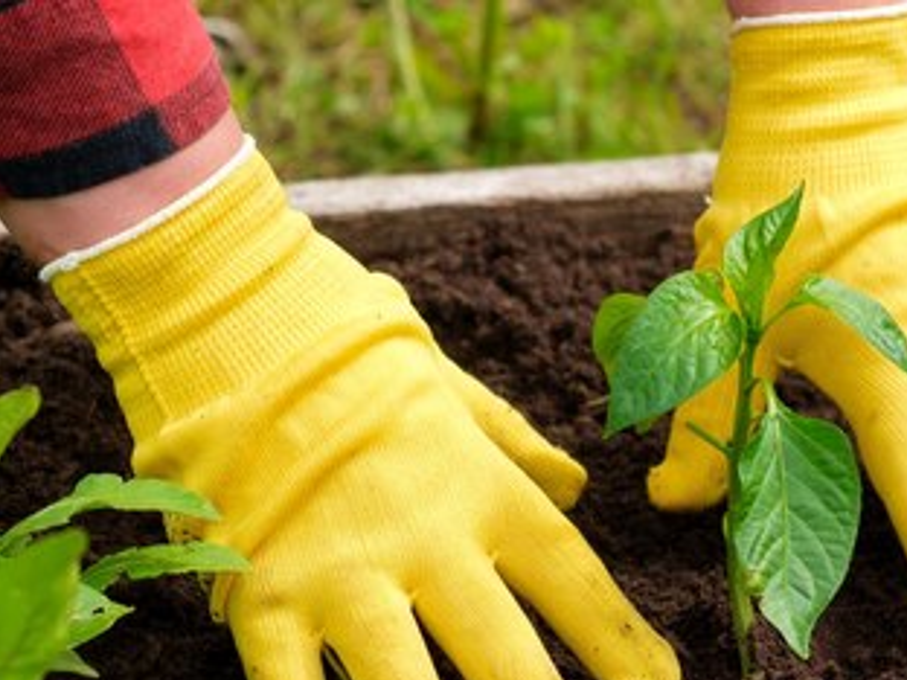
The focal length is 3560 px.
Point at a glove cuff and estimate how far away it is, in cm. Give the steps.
Location: (222, 300)
Opposite edges: (77, 321), (399, 292)
Size in pixels = √((399 - 77)² + (321 - 292)²) = 323 px
Physical size ≈ 10.0 cm
Depth = focal length · physical size / size in pixels = 3560 · 10.0 / 323 = 110.2 cm
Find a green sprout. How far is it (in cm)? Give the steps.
Location: (763, 431)
Opposite edges: (710, 268), (803, 658)
Size in pixels = √((803 - 710)² + (658 - 268)²) = 401 px
Physical size ≈ 11.7 cm
Depth = focal length · physical size / size in pixels = 3560 · 11.7 / 401 = 103.9 cm
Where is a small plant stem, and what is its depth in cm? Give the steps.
Location: (734, 489)
Opposite edges: (739, 678), (748, 329)
Size in pixels = √((748 - 739)² + (678 - 329)²) = 349 px
Physical size ≈ 10.6 cm
Depth = focal length · physical size / size in pixels = 3560 · 10.6 / 349 = 108.1 cm
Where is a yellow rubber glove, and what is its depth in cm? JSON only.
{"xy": [356, 501], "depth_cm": 108.7}
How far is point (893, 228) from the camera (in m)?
1.144
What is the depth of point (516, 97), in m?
1.608
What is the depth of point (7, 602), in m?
0.879
